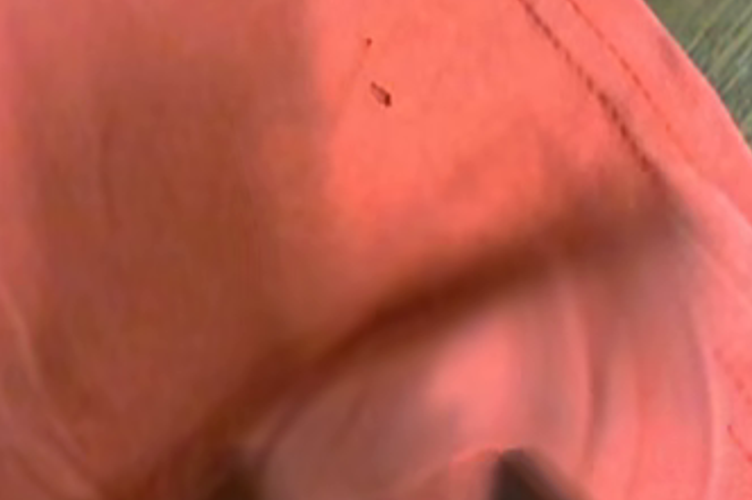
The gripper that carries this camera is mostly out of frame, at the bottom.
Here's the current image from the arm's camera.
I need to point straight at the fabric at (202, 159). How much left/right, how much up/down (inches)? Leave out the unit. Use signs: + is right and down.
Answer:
[-1.5, -0.6]
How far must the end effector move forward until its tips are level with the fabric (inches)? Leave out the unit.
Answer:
3.1
